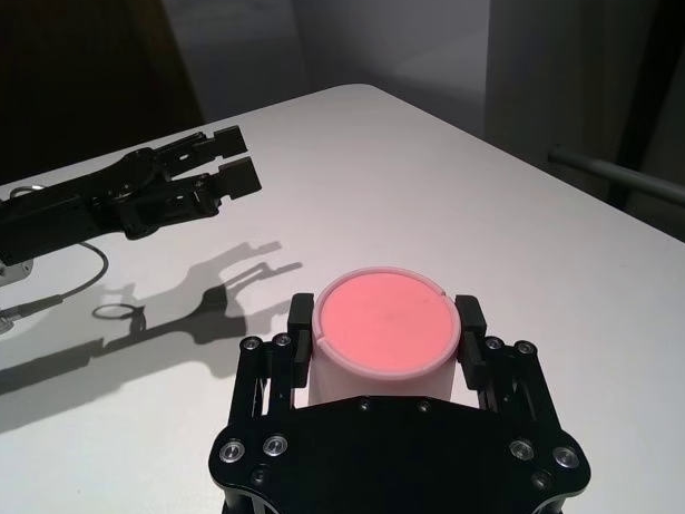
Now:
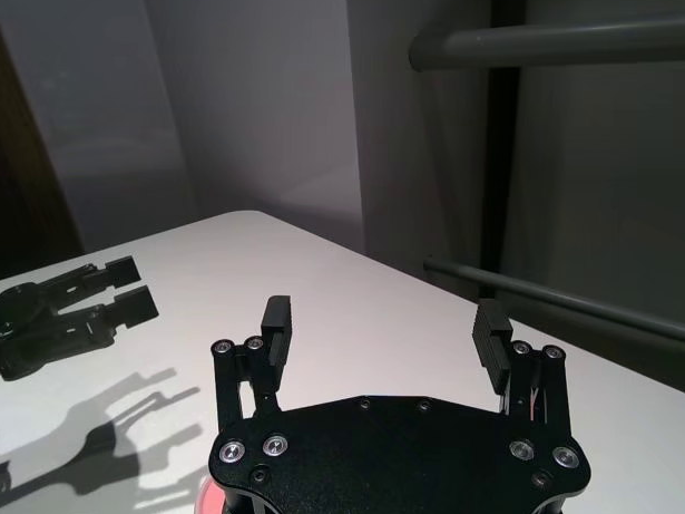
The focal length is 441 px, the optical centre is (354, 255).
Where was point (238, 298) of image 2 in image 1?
[344, 177]
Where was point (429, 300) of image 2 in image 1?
[551, 197]
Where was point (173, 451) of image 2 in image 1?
[275, 319]
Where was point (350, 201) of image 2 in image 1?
[472, 78]
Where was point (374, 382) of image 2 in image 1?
[477, 280]
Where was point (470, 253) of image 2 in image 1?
[608, 143]
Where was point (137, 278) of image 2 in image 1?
[244, 149]
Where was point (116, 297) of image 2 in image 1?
[220, 167]
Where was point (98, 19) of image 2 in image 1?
out of view
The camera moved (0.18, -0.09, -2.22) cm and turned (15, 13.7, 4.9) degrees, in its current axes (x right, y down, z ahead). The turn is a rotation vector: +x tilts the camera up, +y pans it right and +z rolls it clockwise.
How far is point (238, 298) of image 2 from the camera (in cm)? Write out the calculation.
Same point in image 1: (344, 177)
Lens distortion: small
Without the rotation = (344, 177) rotated by (-15, -13.7, -4.9) degrees = (234, 299)
Parallax in x = 234 - 238 = -4 px, too small to triangulate
Depth ≈ 47.8 cm
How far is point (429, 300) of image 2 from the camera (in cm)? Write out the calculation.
Same point in image 1: (551, 197)
Lens distortion: small
Without the rotation = (551, 197) rotated by (-15, -13.7, -4.9) degrees = (434, 302)
Parallax in x = 434 - 429 = 5 px, too small to triangulate
Depth ≈ 44.5 cm
